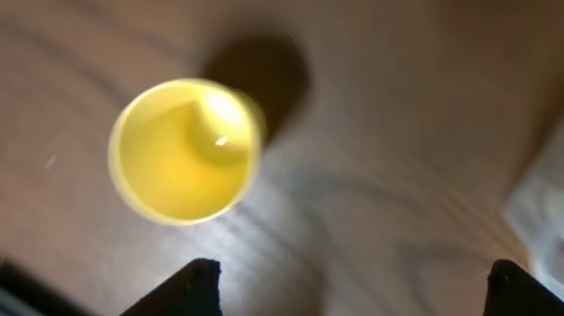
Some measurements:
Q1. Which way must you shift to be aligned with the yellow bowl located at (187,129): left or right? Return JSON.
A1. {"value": "left"}

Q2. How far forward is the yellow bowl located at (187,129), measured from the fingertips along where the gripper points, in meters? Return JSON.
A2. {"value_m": 0.227}

